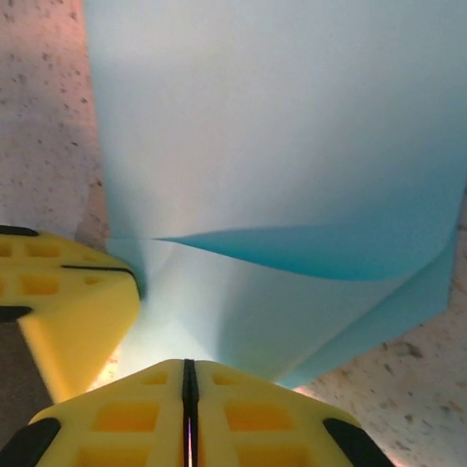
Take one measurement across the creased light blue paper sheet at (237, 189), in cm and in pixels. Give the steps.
Actual size ≈ 9.5 cm
Edge pixels: (106, 189), (462, 189)
Size in pixels = 462 − 106 = 356 px
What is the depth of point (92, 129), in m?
0.13
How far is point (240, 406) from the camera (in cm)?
6.9
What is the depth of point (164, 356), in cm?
12.4
